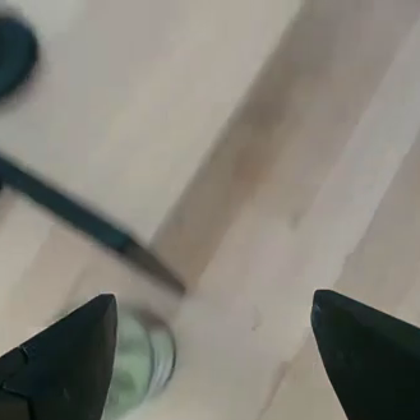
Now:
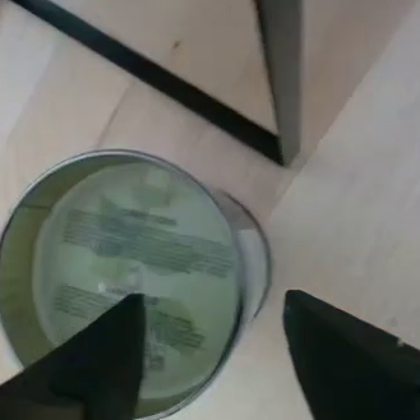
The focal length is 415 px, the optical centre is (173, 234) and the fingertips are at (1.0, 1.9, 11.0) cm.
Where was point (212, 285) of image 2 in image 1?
[138, 360]
